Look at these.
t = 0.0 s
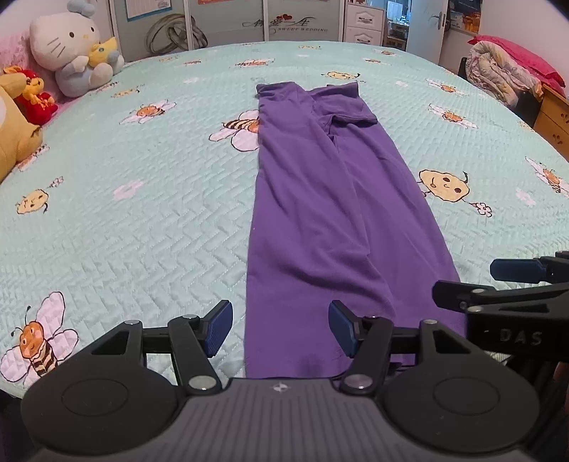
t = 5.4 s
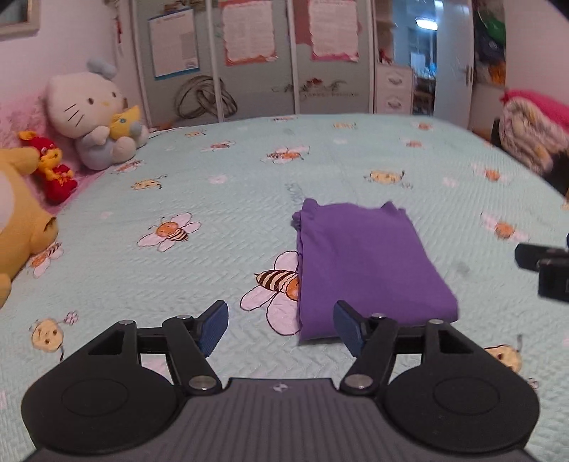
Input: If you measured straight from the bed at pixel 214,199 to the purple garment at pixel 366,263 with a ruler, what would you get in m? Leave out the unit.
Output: 0.411
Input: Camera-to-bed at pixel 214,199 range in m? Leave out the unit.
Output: 0.641
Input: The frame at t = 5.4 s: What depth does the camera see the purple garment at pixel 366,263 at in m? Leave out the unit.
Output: 0.403
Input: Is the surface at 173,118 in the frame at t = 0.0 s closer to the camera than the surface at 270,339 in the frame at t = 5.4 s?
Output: No.
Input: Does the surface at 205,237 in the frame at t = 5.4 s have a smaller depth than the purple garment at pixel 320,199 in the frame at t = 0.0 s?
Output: No.
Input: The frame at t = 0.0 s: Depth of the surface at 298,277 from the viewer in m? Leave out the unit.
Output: 0.238
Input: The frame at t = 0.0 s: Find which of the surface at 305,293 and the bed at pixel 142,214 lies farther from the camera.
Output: bed at pixel 142,214
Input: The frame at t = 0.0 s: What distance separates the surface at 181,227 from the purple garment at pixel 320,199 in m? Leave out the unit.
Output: 0.165
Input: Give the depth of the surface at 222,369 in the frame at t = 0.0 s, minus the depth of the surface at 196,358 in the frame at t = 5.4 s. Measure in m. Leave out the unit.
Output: 0.116
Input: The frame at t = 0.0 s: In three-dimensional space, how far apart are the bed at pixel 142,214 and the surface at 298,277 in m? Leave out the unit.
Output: 0.215
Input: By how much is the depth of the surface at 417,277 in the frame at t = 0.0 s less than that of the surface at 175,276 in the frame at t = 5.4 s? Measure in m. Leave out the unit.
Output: 0.206
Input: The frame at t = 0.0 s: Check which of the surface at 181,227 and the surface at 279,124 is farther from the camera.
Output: surface at 279,124
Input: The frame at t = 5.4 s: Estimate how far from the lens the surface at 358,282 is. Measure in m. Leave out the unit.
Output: 0.376
